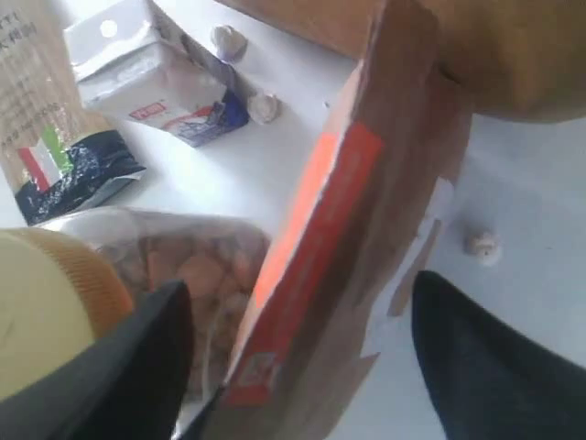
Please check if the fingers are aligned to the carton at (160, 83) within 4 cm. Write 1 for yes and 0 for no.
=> 0
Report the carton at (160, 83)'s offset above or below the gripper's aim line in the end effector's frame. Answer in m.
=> 0.051 m up
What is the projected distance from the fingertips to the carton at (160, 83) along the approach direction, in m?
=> 0.096 m
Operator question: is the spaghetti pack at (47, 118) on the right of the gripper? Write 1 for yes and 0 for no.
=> 0
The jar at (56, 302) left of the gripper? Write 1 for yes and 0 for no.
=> 1
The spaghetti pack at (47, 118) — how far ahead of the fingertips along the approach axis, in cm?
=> 19.7 cm
